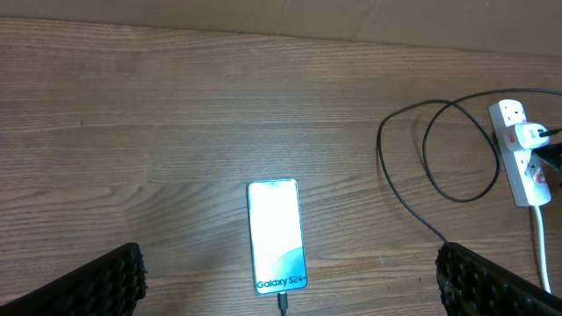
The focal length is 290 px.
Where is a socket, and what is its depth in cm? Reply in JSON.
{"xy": [523, 169], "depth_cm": 52.7}
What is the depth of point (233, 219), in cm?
41.2
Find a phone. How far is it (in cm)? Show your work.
Position in the image: (274, 207)
Edges: (271, 180), (282, 290)
Apparent size = √((282 − 271)² + (290 − 180)²) = 111 px
Physical size ≈ 15.7 cm
Distance = focal length × physical size / apparent size = 290 × 15.7 / 111 = 41.0 cm
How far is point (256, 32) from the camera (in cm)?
48.8
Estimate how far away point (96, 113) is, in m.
0.403
